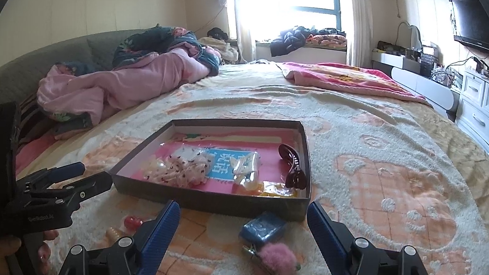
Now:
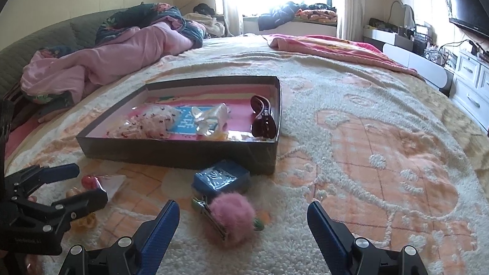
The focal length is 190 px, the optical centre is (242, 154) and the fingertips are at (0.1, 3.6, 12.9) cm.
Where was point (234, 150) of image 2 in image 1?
[273, 204]
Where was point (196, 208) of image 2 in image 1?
[246, 254]
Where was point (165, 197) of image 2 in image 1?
[212, 241]
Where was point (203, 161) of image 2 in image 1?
[245, 211]
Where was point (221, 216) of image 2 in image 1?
[273, 263]
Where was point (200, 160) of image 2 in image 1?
[243, 210]
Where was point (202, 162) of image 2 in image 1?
[244, 212]
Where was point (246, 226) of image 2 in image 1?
[290, 269]
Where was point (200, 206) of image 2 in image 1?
[250, 253]
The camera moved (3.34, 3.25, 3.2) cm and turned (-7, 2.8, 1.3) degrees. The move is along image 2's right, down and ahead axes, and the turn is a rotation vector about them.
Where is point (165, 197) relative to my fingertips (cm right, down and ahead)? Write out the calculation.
Match in image 1: (212, 241)
Lens distortion: too large to triangulate
Estimated depth ≈ 16.6 cm
Right of the camera ≈ -7.4 cm
Down from the camera ≈ 4.1 cm
Offset = (right, down, depth) - fingertips = (-7.4, 4.1, 16.6) - (0.1, 3.6, 12.9) = (-7.5, 0.5, 3.7) cm
If I closed now, would that point be between the fingertips? no
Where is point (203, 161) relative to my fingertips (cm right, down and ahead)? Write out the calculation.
Match in image 1: (245, 211)
Lens distortion: small
Corrected for the turn = (245, 211) rotated by (7, -2.8, -1.3) degrees = (237, 187)
Parallax in x = 237 - 203 = 34 px
Pixels from centre = 237 - 242 = -5 px
Depth = (focal length · move right - pixels from centre · move ahead) / parallax = (190 · 3.34 - (-5) · 3.2) / 34 = (634.6 - (-16)) / 34 = 650.6 / 34 = 19.1 cm
Right of the camera ≈ -4.1 cm
Down from the camera ≈ 0.8 cm
Offset = (right, down, depth) - fingertips = (-4.1, 0.8, 19.1) - (0.1, 3.6, 12.9) = (-4.2, -2.8, 6.2) cm
If I closed now, would that point be between the fingertips? no
